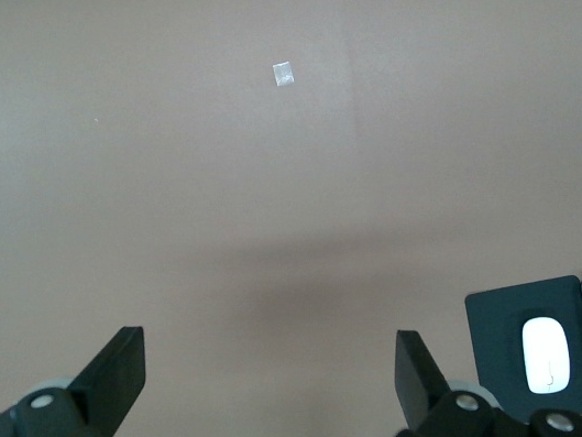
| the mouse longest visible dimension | 11.0 cm |
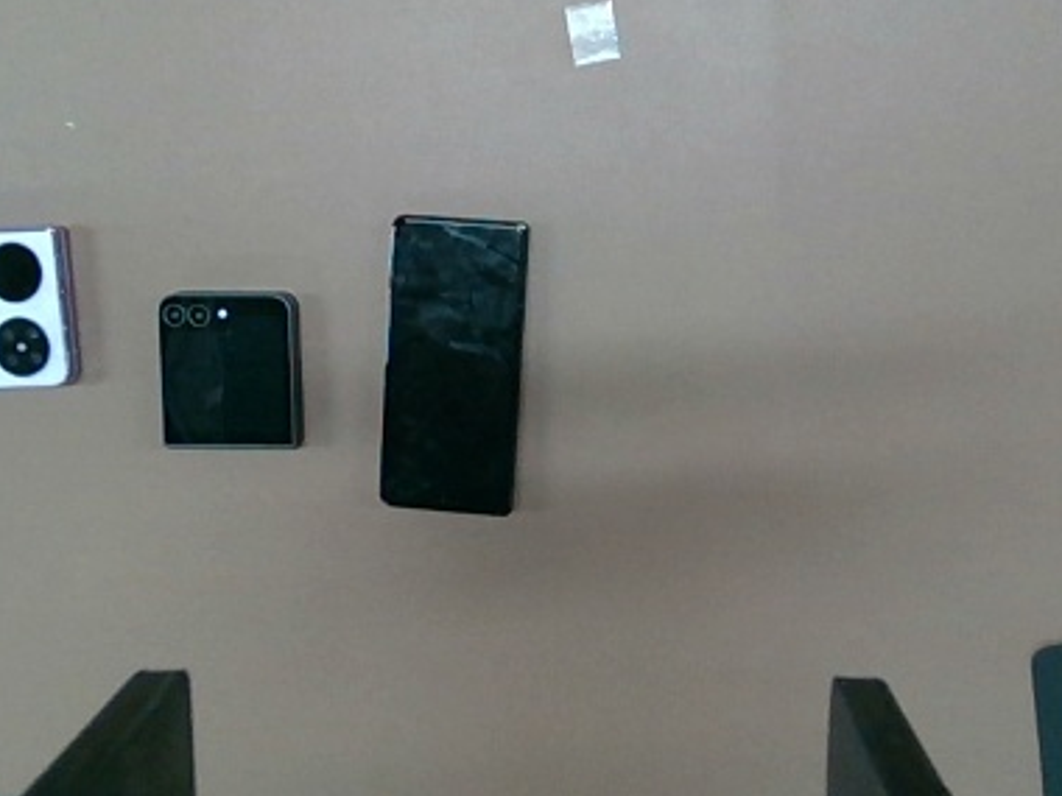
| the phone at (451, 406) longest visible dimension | 15.3 cm |
